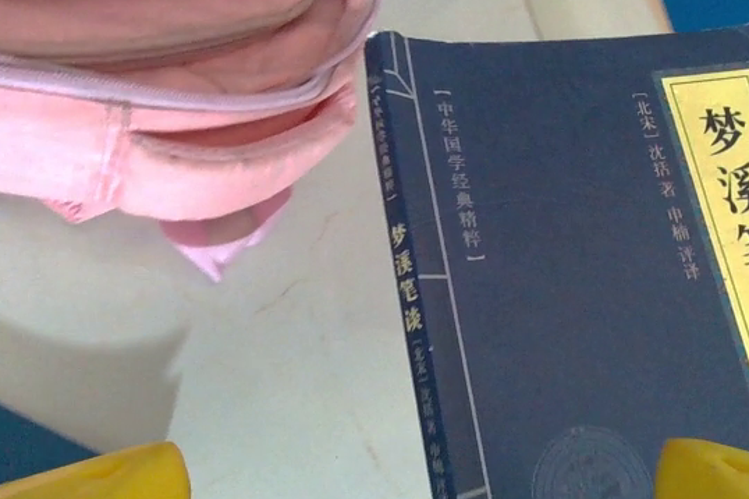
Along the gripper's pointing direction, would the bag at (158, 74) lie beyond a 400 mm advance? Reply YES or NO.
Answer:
NO.
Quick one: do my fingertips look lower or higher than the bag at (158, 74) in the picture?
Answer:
Lower.
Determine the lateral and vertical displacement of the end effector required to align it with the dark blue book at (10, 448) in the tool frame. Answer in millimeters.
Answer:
left by 148, down by 73
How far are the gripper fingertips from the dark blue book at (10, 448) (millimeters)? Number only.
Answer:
182
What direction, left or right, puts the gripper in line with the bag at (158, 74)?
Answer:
left
